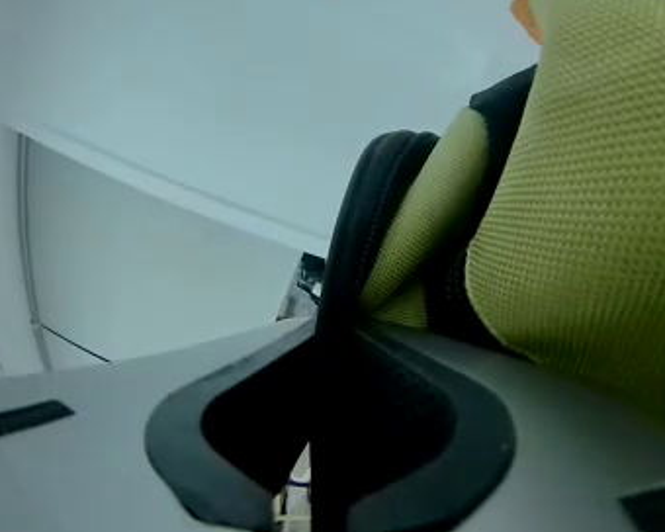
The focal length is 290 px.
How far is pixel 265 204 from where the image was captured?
125.6cm

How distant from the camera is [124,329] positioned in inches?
72.30

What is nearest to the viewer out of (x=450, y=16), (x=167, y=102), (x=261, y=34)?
(x=450, y=16)

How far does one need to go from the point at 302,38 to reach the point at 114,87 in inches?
33.21

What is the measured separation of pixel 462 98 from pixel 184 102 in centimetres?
116.8

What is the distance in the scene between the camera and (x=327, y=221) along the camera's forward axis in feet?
4.312

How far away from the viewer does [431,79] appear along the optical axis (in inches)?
38.62

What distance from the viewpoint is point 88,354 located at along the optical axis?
2023 mm

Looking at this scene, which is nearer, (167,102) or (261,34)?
(261,34)

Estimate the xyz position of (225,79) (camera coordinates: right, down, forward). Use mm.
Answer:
(-431, -702, 956)

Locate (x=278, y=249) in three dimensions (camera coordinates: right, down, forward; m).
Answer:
(-0.273, -0.079, 1.508)

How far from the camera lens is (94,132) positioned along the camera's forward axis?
103.3cm

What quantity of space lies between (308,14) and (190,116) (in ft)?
2.055

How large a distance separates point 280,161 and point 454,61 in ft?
2.644

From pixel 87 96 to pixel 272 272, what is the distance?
4.077 ft

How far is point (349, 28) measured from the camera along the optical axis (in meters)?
0.854

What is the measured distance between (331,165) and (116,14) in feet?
3.751

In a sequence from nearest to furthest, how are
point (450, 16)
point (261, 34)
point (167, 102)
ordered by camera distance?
1. point (450, 16)
2. point (261, 34)
3. point (167, 102)

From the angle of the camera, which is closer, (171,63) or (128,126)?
(171,63)

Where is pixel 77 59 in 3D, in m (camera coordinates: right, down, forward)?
(-1.156, -0.804, 0.845)

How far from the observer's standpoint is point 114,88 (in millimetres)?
939

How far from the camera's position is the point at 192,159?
1.130 meters
